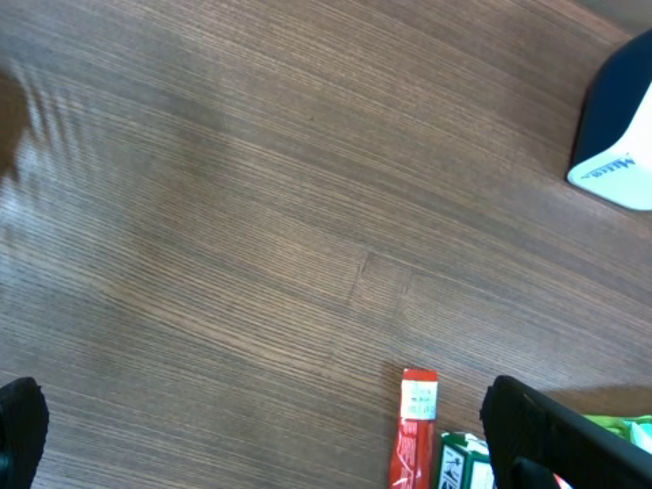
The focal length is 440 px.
> Are the gripper fingertips closer than 60 cm to the red stick pack?
yes
